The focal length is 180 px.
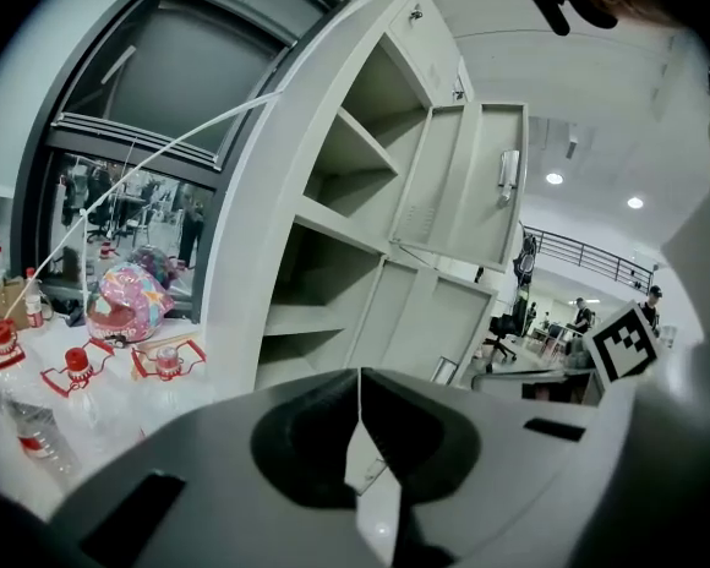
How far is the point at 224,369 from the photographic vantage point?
0.324 meters

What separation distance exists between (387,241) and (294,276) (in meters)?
0.437

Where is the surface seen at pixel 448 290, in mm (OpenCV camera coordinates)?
(180, 13, 332)

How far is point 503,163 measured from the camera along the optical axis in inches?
10.79

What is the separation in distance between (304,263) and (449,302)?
20.51 inches

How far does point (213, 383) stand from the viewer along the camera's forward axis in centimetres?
41.1

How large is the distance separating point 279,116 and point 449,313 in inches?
22.92

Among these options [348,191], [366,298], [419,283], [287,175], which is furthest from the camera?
[348,191]

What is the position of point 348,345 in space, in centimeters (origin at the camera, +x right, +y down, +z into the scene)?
(-1.8, 16.8, 48.7)

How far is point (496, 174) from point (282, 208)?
1.343 feet

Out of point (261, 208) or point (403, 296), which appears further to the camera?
point (403, 296)

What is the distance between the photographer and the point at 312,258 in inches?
25.22

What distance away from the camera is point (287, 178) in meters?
0.218

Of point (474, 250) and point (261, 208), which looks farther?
point (474, 250)

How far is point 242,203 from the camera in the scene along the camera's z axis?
0.359m

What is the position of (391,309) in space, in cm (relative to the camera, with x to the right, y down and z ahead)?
(8.2, 5.8, 41.4)

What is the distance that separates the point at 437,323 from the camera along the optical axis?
339mm

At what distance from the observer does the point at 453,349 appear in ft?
1.025

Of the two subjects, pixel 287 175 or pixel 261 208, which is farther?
pixel 261 208

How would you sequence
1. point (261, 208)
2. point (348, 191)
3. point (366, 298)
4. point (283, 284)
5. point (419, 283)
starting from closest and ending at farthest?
1. point (261, 208)
2. point (419, 283)
3. point (366, 298)
4. point (348, 191)
5. point (283, 284)

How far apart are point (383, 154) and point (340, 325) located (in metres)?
0.446

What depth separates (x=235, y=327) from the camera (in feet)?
0.923

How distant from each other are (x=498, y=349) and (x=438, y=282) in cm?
265.9
